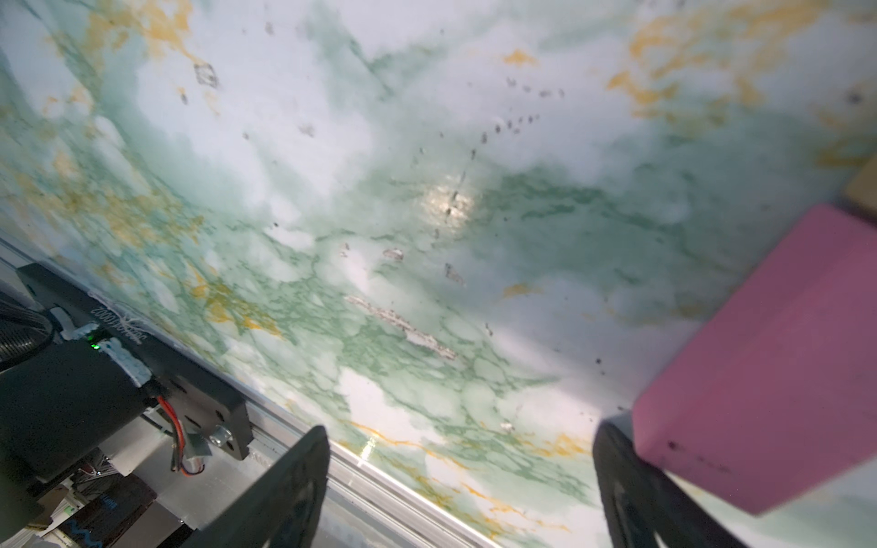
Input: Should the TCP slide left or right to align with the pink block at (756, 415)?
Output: Confirmed: right.
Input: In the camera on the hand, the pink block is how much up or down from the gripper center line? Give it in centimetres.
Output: That's 3.6 cm up, gripper frame.
